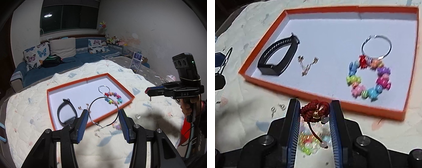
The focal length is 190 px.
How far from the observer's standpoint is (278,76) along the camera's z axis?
332 mm

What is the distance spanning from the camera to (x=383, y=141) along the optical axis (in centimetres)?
20.2

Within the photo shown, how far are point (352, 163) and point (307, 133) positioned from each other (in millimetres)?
174

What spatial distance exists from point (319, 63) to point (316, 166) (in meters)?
0.169

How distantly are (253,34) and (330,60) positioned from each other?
0.895 ft

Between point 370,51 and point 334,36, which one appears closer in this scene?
point 370,51

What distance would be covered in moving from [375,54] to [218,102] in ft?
1.066

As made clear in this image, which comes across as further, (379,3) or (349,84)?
(379,3)

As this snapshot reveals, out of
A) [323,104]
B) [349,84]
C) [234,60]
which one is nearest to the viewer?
[323,104]

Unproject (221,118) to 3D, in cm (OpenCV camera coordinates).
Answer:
(-18.9, 7.5, 32.5)

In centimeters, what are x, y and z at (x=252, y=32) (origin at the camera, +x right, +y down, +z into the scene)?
(-18.4, -13.9, 47.7)

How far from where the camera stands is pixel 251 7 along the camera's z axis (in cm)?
60.6

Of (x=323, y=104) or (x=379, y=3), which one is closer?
(x=323, y=104)

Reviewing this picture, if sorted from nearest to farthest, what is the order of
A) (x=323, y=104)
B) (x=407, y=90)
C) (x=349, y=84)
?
(x=323, y=104) → (x=407, y=90) → (x=349, y=84)

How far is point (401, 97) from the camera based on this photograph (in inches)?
8.82

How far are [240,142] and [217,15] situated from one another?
349.3cm

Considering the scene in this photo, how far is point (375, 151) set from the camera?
0.251 feet

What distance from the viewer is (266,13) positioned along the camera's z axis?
20.27 inches

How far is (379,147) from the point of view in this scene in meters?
0.079

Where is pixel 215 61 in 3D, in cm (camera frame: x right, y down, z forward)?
(-13.5, -2.5, 21.4)

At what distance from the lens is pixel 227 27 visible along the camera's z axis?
61.6 centimetres

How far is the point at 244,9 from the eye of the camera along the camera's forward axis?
0.629 m
